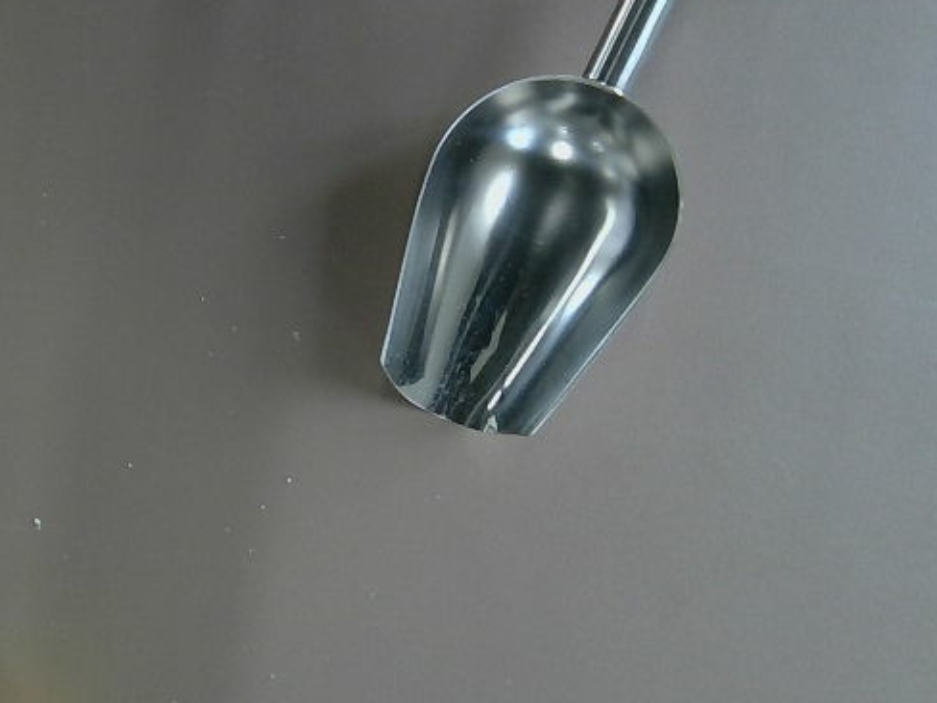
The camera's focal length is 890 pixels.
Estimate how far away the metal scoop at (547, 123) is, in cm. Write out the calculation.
Physical span: about 7.7 cm
Edge pixels: (478, 100), (673, 165)
Span in the image = sqrt((673 - 478)^2 + (165 - 100)^2) = 206 px
Distance from the camera = focal length * physical span / span in the image = 890 * 7.7 / 206 = 33.3 cm
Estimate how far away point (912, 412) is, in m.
0.375
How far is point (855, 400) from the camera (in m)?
0.376
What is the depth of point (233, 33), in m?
0.383
